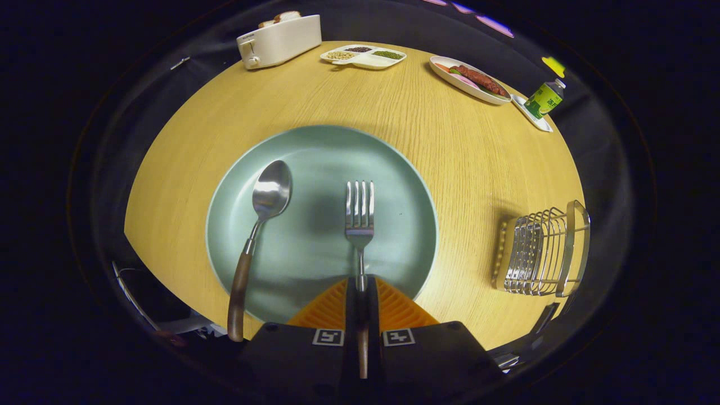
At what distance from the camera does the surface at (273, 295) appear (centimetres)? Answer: 13.6cm.
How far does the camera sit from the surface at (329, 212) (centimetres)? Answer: 16.5cm or so.
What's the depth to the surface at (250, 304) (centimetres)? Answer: The camera is 12.1cm from the surface at (250, 304).
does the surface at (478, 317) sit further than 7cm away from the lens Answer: yes
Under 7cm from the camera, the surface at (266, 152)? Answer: no
